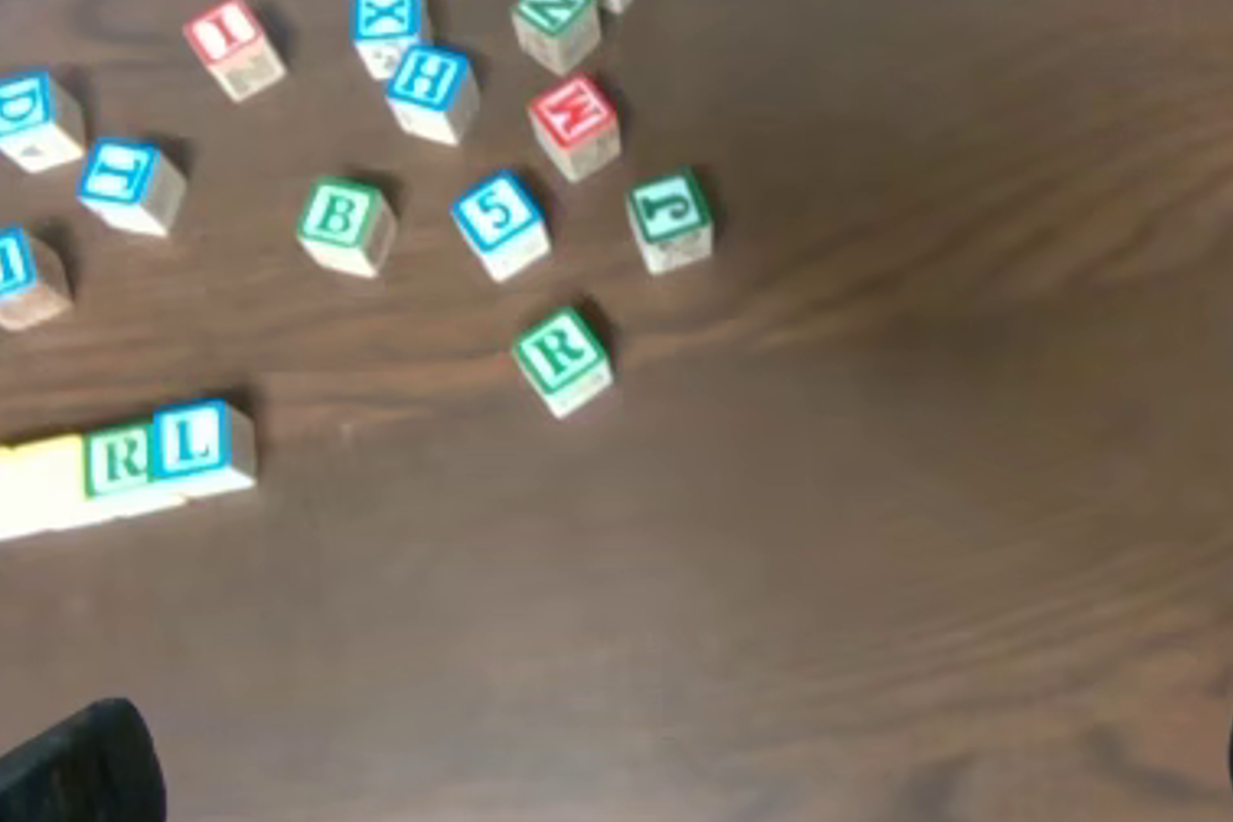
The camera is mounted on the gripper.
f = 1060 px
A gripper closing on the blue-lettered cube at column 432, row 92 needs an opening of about 3.7 centimetres.
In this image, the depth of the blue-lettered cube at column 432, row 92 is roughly 47.6 centimetres.
